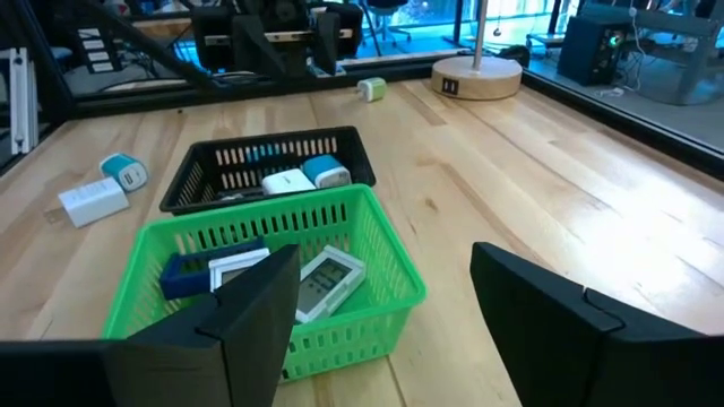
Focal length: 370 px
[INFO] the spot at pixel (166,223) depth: 24 cm
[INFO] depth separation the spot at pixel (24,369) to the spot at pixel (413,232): 27 cm
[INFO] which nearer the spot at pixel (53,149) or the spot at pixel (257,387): the spot at pixel (257,387)
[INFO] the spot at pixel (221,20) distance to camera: 37 cm
